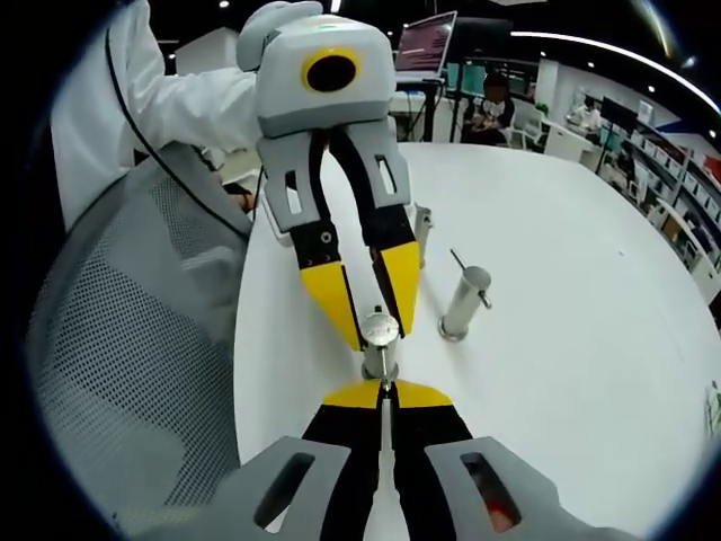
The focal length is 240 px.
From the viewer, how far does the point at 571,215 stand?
33.3 cm

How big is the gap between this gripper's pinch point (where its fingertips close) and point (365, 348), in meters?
0.024

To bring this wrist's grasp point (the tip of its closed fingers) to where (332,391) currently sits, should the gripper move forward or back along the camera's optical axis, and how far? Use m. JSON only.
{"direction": "forward", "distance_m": 0.029}

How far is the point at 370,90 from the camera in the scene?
0.095 meters

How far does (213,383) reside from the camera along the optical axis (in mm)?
168

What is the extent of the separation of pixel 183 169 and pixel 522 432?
41.3 centimetres

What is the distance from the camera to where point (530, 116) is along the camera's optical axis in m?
1.739

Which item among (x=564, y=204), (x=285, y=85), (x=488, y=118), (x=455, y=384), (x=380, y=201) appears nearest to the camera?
(x=285, y=85)

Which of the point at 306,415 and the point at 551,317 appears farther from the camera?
the point at 551,317

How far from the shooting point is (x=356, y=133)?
123 millimetres

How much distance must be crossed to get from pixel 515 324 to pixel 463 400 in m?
0.089

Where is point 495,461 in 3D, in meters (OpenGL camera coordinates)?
(0.032, -0.049, -0.043)

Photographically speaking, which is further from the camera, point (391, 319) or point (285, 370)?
point (285, 370)

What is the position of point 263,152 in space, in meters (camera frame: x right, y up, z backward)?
(-0.063, 0.070, -0.111)

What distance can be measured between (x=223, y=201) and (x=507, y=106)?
238.7 centimetres

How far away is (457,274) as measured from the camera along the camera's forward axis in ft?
0.755

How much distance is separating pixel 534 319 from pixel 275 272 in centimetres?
26.3

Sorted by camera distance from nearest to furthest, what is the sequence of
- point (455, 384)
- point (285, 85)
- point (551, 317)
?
point (285, 85) < point (455, 384) < point (551, 317)

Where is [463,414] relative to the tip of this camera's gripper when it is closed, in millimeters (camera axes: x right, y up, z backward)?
(58, -35, -15)

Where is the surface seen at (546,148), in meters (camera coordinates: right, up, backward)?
(2.285, 1.708, -2.227)

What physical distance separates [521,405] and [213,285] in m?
0.313

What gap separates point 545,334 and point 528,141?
3.248m

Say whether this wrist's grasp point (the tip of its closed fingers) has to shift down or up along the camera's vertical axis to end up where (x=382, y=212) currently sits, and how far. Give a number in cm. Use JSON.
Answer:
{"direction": "up", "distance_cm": 9.5}

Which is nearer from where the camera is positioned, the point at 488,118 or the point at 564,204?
the point at 564,204

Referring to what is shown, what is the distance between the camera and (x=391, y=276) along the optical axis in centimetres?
11.9

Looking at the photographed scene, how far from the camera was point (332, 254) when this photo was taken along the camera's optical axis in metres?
0.114

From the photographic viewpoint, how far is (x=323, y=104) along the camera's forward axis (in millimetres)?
96
